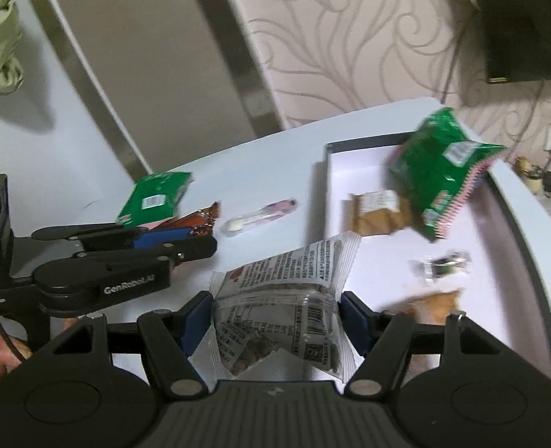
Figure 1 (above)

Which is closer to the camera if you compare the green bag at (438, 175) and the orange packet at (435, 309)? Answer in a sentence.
Of the green bag at (438, 175) and the orange packet at (435, 309), the lower depth value goes to the orange packet.
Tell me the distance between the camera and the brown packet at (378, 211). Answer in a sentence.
The estimated depth of the brown packet at (378, 211) from the camera is 26.1 cm.
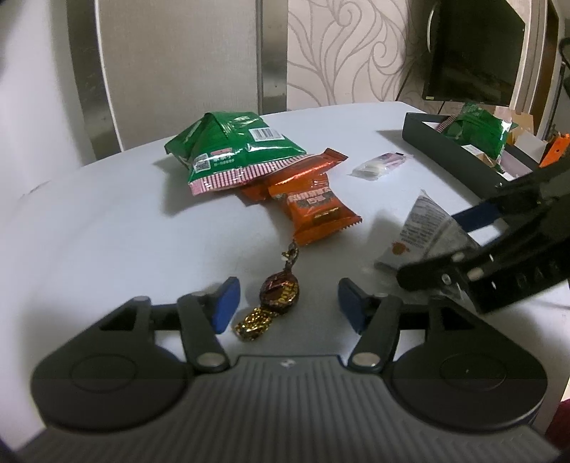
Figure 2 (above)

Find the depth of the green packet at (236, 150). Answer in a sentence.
The z-distance from the camera to the green packet at (236, 150) is 21.1 cm.
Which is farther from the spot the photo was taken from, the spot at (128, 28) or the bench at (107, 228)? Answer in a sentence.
In this photo, of the spot at (128, 28) and the bench at (107, 228), the more distant one is the spot at (128, 28).
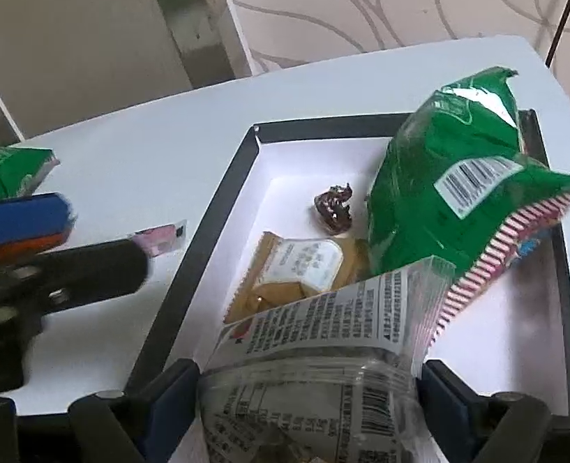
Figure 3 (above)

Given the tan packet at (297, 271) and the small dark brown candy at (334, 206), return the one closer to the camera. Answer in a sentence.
Between the tan packet at (297, 271) and the small dark brown candy at (334, 206), the one more in the foreground is the tan packet.
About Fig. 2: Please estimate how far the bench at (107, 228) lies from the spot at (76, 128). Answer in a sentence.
The spot at (76, 128) lies at a distance from the bench at (107, 228) of about 32.4 cm.
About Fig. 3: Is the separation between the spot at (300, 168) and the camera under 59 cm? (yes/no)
Yes.
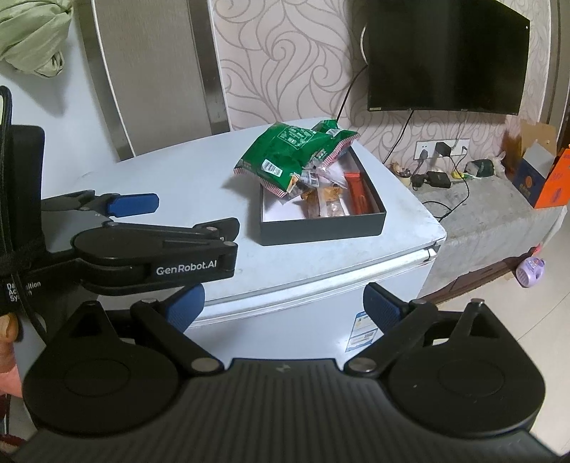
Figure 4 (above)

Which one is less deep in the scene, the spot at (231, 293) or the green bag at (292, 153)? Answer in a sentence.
Between the spot at (231, 293) and the green bag at (292, 153), the one closer to the camera is the spot at (231, 293).
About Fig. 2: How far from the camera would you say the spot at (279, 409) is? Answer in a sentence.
Looking through the camera, the spot at (279, 409) is about 4.2 cm away.
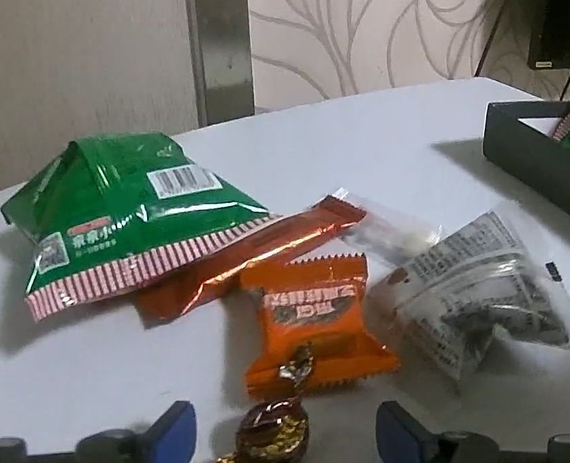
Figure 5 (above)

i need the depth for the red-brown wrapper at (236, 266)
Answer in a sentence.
The red-brown wrapper at (236, 266) has a depth from the camera of 23.1 cm.
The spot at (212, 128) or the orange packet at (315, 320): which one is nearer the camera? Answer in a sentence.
Of the spot at (212, 128) and the orange packet at (315, 320), the shallower in depth is the orange packet at (315, 320).
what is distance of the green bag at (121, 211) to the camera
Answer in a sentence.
The image puts the green bag at (121, 211) at a depth of 20.2 cm.
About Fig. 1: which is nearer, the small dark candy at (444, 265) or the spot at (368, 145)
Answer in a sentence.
Of the small dark candy at (444, 265) and the spot at (368, 145), the one in front from the camera's view is the small dark candy at (444, 265).
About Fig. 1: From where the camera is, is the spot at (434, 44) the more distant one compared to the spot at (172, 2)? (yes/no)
Yes.
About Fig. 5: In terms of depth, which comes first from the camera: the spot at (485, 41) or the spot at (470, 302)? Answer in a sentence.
In the comparison between the spot at (485, 41) and the spot at (470, 302), the closer to the camera is the spot at (470, 302).
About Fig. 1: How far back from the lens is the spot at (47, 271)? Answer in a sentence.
From where the picture was taken, the spot at (47, 271) is about 13.1 cm away.
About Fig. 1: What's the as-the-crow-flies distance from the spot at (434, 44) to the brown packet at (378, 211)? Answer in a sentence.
Between the spot at (434, 44) and the brown packet at (378, 211), the distance is 47.8 cm.
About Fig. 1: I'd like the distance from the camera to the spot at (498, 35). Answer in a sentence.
The spot at (498, 35) lies at roughly 36.7 cm from the camera.
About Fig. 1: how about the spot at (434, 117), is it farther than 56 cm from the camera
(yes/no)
No.
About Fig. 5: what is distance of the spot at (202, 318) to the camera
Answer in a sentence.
The range from the camera to the spot at (202, 318) is 21.8 cm.
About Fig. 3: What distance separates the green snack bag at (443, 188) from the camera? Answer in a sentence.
The distance from the camera to the green snack bag at (443, 188) comes out to 18.3 cm.
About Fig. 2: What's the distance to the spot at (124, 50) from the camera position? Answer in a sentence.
From the lens, the spot at (124, 50) is about 29.4 cm away.
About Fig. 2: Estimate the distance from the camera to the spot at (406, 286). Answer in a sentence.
The image puts the spot at (406, 286) at a depth of 15.1 cm.
